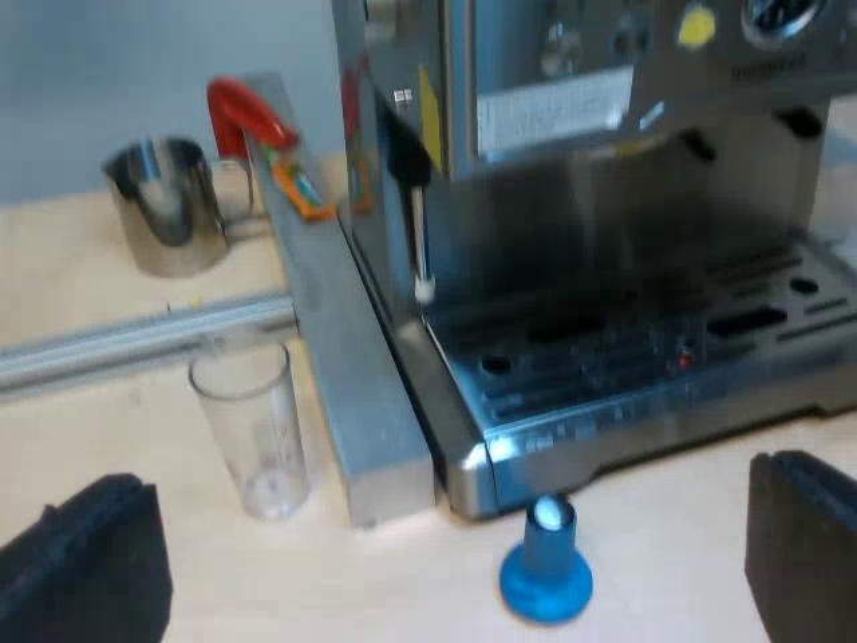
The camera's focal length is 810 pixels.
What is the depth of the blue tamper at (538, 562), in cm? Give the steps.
Real size ≈ 4.6 cm
Edges: (500, 573), (579, 552)
Apparent size = √((579 - 500)² + (573 - 552)²) = 82 px
Depth = focal length × real size / apparent size = 810 × 4.6 / 82 = 45.4 cm
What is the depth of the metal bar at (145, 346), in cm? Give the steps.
Real size ≈ 3.5 cm
Edges: (140, 321), (150, 368)
Apparent size = √((150 - 140)² + (368 - 321)²) = 48 px
Depth = focal length × real size / apparent size = 810 × 3.5 / 48 = 59.1 cm
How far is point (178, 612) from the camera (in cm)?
44.8
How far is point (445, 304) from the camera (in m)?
0.54
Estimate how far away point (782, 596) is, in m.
0.11
